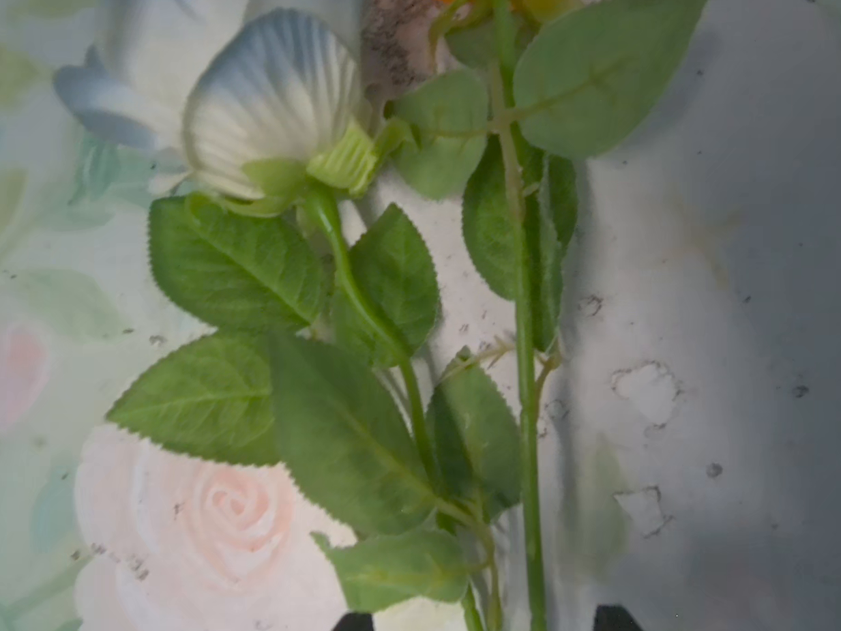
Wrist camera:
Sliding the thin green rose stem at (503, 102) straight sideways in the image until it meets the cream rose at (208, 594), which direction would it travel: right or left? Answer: Left.
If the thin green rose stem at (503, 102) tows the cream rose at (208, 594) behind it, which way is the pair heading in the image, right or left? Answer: Right.
